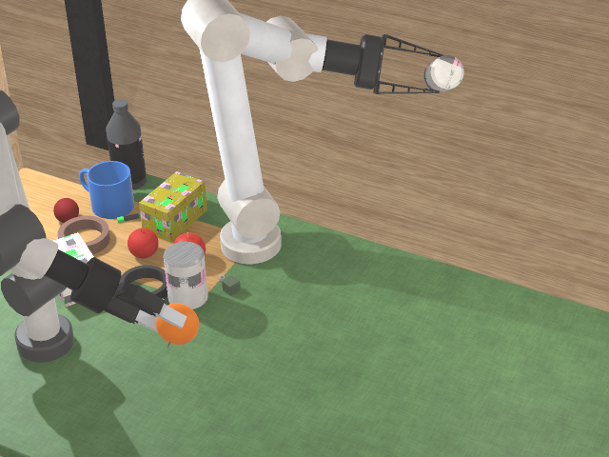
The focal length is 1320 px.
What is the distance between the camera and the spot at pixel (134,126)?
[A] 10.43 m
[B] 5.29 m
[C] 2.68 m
C

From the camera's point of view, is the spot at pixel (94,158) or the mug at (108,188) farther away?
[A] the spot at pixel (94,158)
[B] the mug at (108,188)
A

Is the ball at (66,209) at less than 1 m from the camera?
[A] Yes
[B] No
B

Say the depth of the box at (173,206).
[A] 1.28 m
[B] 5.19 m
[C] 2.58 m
C

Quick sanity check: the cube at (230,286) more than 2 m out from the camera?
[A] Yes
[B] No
A

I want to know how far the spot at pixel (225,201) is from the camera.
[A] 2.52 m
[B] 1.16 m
A

